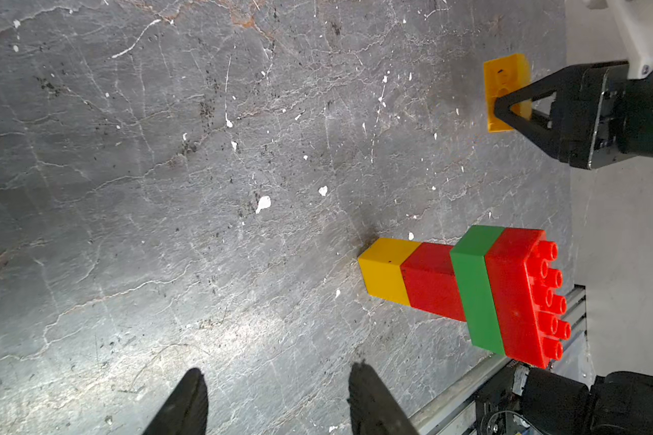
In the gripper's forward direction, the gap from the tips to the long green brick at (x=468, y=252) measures 4 inches.
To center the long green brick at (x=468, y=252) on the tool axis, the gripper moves 4 inches right and 1 inch down.
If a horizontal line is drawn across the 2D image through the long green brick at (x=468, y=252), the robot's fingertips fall below it.
